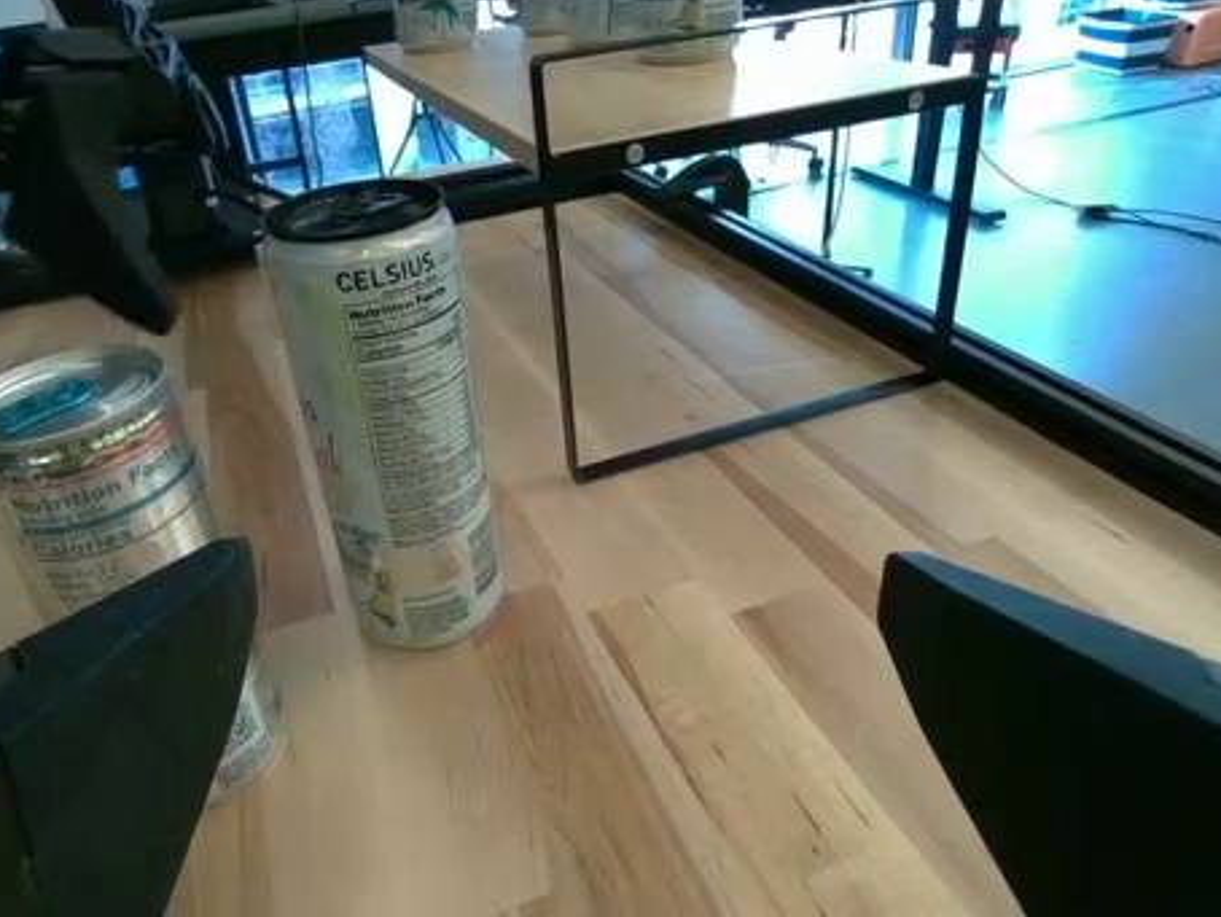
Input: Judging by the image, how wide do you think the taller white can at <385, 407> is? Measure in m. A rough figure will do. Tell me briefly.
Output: I'd estimate 0.05 m.
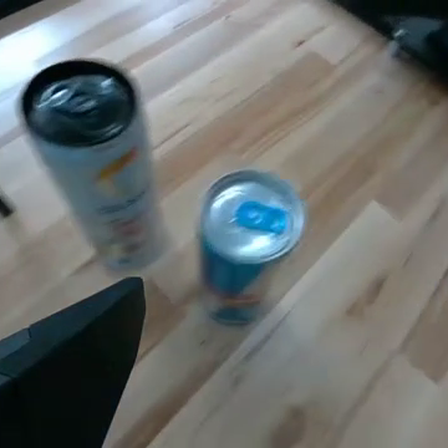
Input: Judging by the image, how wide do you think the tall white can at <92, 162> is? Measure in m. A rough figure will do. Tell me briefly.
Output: I'd estimate 0.05 m.
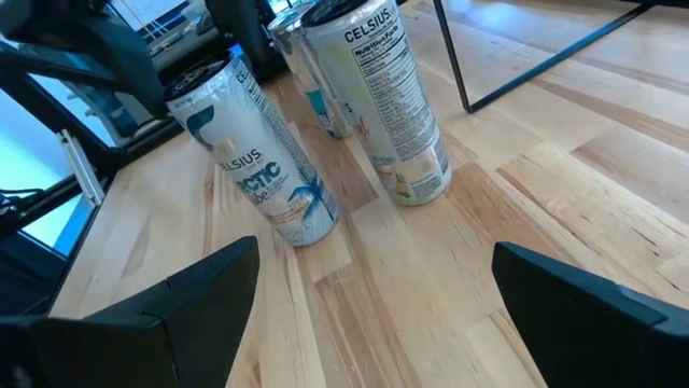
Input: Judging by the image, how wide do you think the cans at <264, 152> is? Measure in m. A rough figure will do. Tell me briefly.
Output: I'd estimate 0.05 m.
